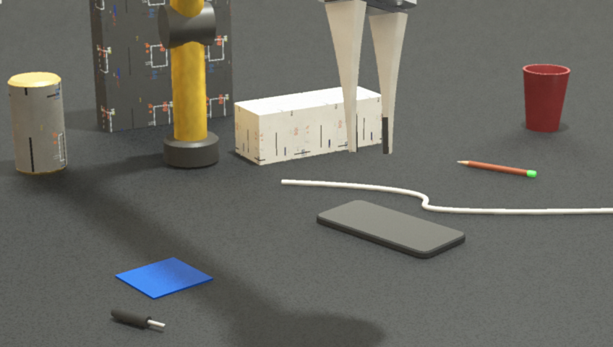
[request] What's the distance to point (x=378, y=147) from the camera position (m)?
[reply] 1.45
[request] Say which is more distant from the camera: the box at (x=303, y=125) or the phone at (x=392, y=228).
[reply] box
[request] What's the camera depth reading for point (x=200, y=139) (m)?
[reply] 1.36
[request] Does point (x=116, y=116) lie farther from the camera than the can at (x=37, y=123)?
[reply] Yes.
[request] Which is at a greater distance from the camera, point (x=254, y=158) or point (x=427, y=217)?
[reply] point (x=254, y=158)
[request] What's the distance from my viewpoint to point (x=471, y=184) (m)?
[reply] 1.30
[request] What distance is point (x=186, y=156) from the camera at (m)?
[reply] 1.35
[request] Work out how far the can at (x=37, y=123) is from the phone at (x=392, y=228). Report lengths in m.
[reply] 0.49
